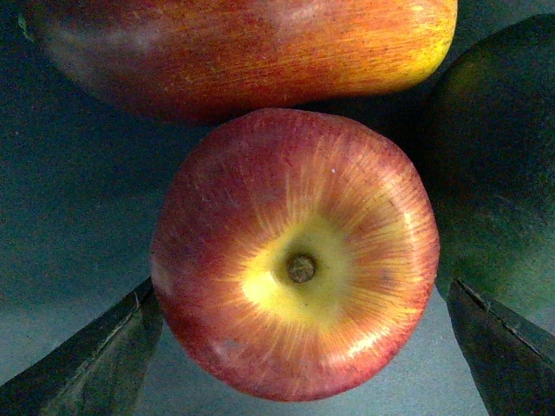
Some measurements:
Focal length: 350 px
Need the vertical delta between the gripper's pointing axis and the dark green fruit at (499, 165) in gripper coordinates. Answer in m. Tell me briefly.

0.037 meters up in the wrist view.

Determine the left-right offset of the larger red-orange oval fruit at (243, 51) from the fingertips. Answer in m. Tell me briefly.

Maybe 0.016 meters to the left.

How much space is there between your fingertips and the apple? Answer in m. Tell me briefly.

0.027 meters, roughly.

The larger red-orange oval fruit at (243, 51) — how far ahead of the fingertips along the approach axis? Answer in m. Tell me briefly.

The larger red-orange oval fruit at (243, 51): 0.011 meters.

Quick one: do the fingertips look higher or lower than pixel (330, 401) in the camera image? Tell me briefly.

In the camera image, the fingertips appear higher than pixel (330, 401).

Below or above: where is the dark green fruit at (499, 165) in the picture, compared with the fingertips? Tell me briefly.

In the picture, the dark green fruit at (499, 165) is above the fingertips.

